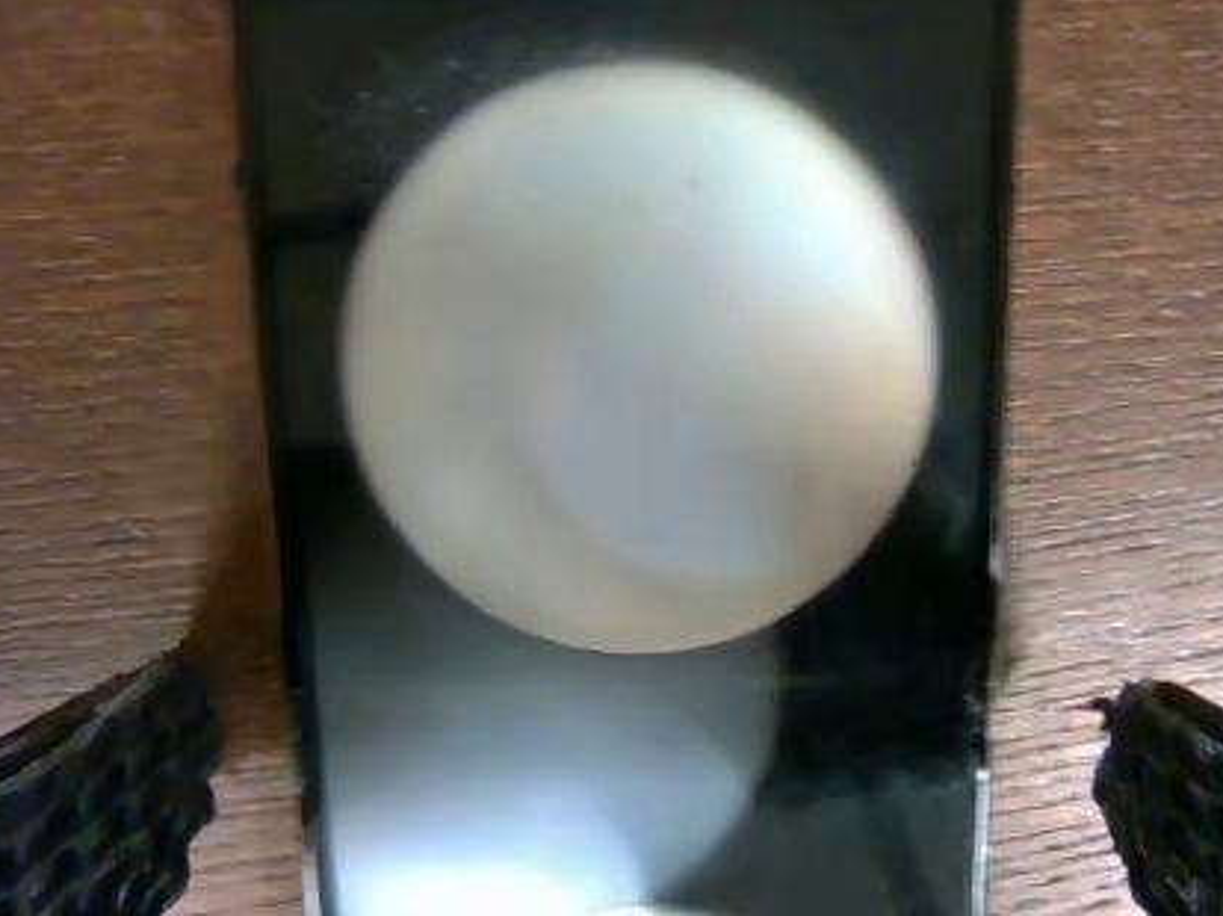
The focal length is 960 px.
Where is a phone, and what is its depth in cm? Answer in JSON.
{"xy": [630, 72], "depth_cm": 9.1}
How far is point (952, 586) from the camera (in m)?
0.10
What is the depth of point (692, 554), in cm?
9.9
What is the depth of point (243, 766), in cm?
10.1
